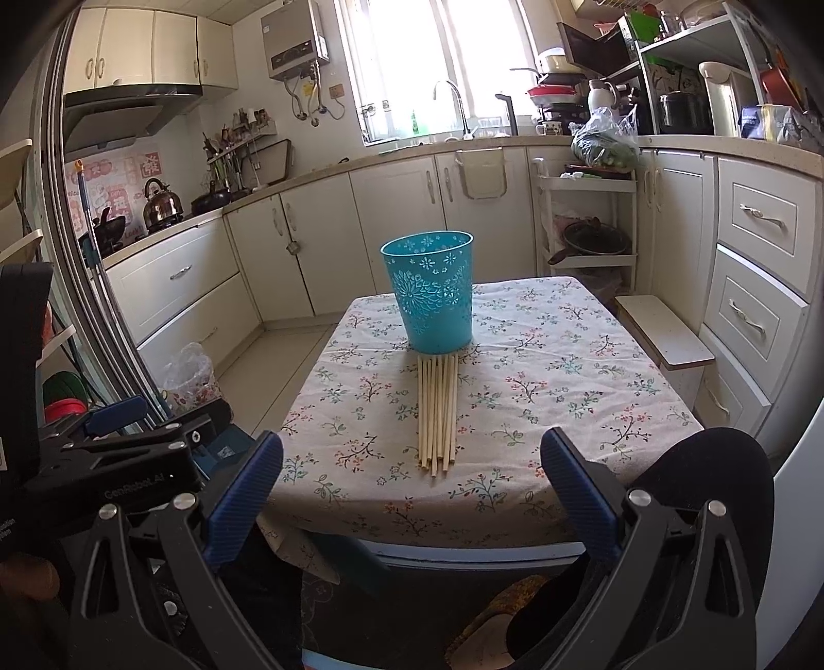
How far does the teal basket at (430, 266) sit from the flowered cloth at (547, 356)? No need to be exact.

approx. 0.20 m

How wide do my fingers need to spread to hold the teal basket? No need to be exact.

approx. 0.11 m

